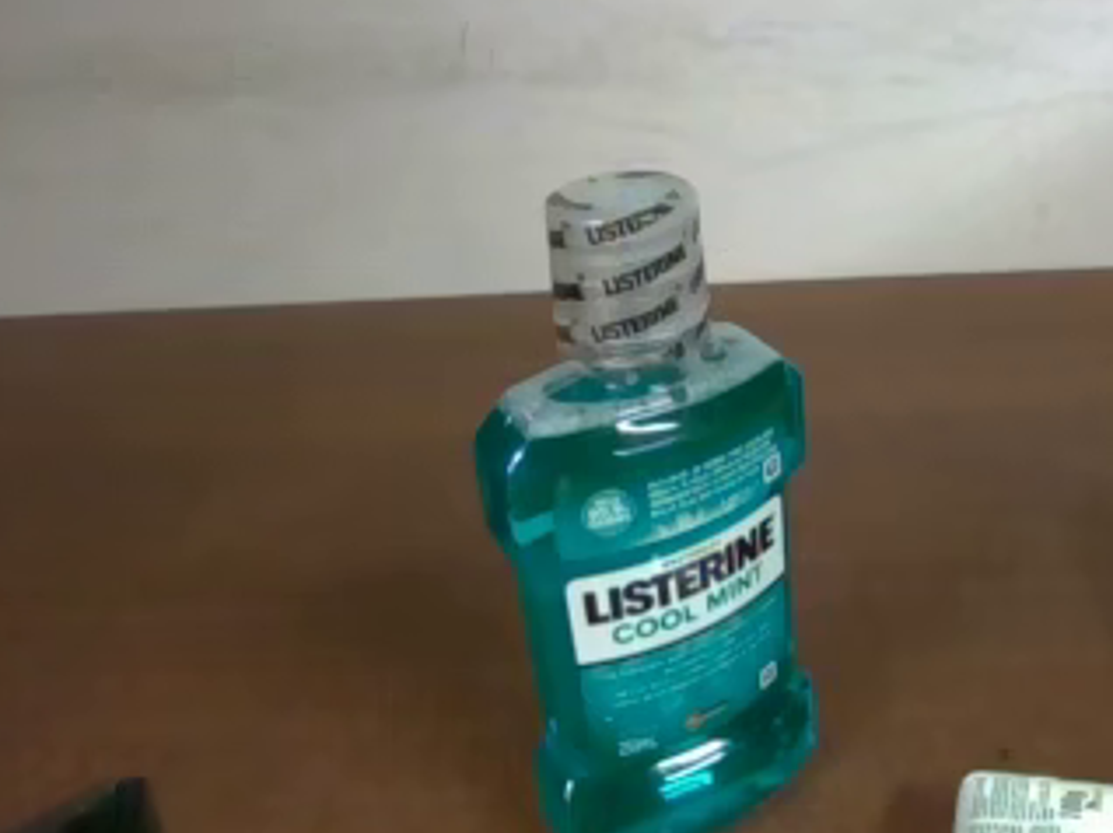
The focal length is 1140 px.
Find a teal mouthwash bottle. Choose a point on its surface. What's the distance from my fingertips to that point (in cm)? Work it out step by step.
Where the fingertips would meet: at (719, 831), depth ≈ 9.5 cm
Teal mouthwash bottle: at (638, 449), depth ≈ 23.8 cm
Forward = object depth - fingertip depth = 23.8 - 9.5 = 14.3 cm
Right of the fingertips ≈ -1.8 cm
Down from the fingertips ≈ -2.9 cm
Total distance = √(forward² + right² + down²) = √(14.3² + (-1.8)² + (-2.9)²) = 14.7 cm
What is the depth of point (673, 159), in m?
0.591
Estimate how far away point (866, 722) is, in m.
0.337
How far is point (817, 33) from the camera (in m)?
0.558
